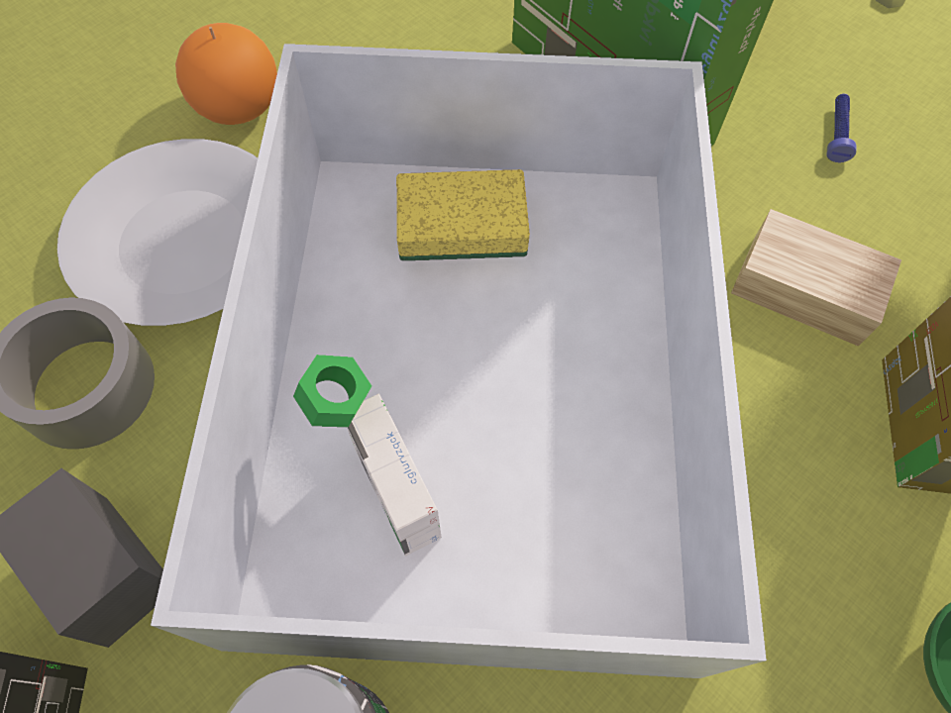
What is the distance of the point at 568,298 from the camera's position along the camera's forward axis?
59.8 centimetres

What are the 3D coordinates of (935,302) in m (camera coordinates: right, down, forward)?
(0.360, -0.042, 0.603)

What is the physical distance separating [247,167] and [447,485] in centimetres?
31.4

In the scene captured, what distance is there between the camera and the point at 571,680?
1.571ft

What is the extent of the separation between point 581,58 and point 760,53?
0.266 meters

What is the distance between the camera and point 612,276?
0.608m

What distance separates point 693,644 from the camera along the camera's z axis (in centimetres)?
37.6

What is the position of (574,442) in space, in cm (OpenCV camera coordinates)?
(7.0, 6.1, 54.6)

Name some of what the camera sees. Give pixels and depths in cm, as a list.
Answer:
- nut [340, 374]: 47.7 cm
- block [79, 560]: 44.4 cm

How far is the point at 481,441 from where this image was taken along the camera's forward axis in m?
0.546

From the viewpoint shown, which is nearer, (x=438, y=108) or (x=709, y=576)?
(x=709, y=576)

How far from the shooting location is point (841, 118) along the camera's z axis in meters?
0.666

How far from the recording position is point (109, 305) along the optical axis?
1.883 feet

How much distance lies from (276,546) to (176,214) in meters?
0.292

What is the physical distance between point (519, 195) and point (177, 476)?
12.91 inches

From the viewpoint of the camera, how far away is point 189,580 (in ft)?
1.334

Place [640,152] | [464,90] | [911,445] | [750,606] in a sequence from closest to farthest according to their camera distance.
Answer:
[750,606], [911,445], [464,90], [640,152]

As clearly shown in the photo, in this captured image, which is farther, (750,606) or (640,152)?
(640,152)
